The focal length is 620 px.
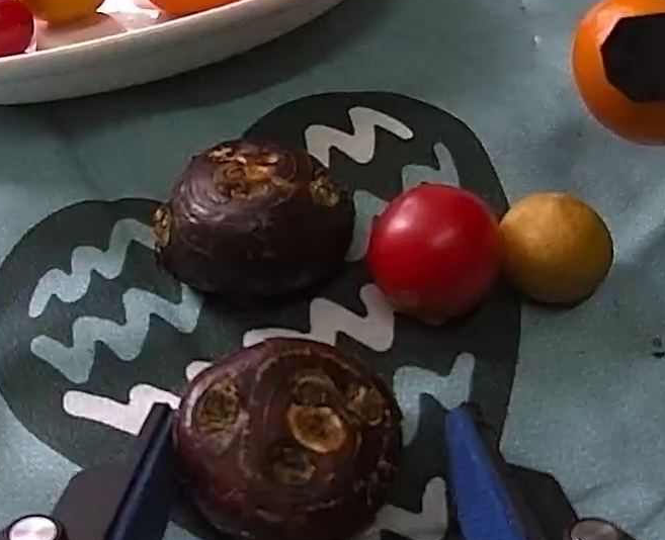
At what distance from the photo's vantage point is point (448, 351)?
14.0cm

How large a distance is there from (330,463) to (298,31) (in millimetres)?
168

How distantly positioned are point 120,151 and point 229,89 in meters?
0.042

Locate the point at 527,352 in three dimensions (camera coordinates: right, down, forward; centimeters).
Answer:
(4.5, 1.9, 13.9)

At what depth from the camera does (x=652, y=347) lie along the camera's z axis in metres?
0.138

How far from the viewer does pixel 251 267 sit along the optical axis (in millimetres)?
136

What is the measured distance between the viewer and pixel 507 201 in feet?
0.553

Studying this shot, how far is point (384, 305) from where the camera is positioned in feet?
0.489

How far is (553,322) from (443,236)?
3.7 cm

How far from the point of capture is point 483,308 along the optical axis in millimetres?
146

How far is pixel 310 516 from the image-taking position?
0.329 ft

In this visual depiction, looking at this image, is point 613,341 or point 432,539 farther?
point 613,341

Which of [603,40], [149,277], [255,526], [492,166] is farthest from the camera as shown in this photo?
[492,166]

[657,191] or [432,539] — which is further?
[657,191]

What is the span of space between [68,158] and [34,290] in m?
0.049

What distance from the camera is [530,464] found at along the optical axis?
12.2cm

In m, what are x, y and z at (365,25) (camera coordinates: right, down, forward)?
(0.013, -0.093, 0.223)

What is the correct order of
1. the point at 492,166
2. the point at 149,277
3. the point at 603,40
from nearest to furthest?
the point at 603,40 → the point at 149,277 → the point at 492,166

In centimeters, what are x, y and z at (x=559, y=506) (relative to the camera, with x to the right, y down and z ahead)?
(3.4, 3.5, 8.4)

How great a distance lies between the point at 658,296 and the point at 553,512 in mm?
88

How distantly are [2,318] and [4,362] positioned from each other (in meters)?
0.014

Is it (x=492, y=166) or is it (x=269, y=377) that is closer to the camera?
(x=269, y=377)

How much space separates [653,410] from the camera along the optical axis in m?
0.128
